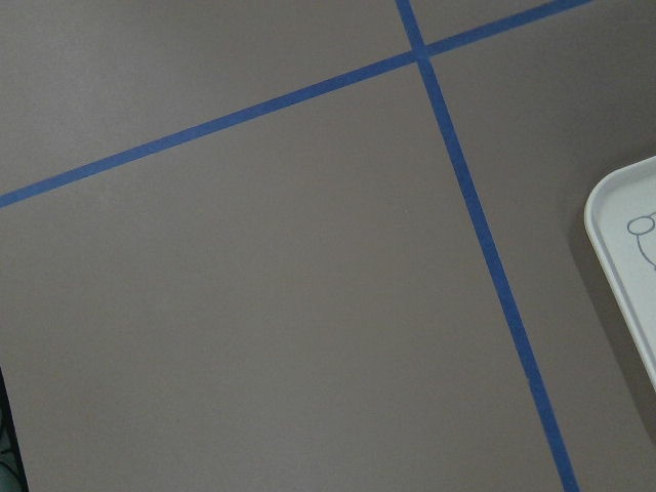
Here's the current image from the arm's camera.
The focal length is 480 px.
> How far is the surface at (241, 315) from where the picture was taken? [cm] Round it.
About 36 cm from the camera.
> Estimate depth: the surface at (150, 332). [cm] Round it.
About 37 cm from the camera.
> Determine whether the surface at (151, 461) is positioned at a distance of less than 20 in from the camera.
yes
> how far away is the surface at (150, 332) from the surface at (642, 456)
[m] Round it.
That's roughly 0.36 m.
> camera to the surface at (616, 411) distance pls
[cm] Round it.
It's roughly 32 cm from the lens.
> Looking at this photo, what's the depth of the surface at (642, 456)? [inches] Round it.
Approximately 13 in.
